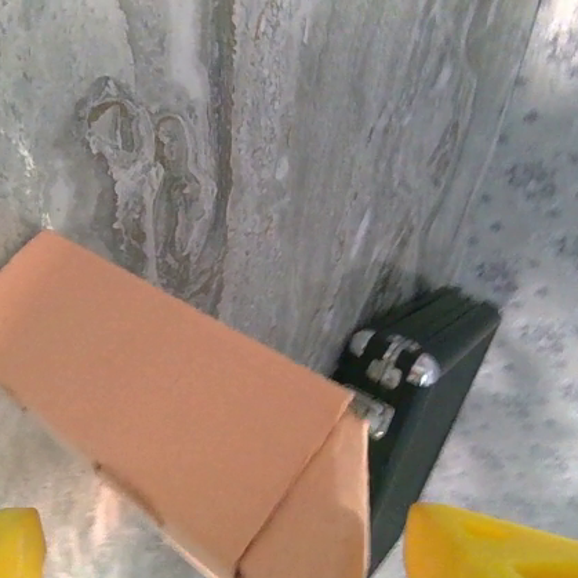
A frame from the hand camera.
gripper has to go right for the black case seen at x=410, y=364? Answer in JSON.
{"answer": true}

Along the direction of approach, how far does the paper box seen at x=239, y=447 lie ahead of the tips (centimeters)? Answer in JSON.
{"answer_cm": 2.6}

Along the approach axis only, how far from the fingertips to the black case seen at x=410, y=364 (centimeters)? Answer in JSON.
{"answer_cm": 25.0}

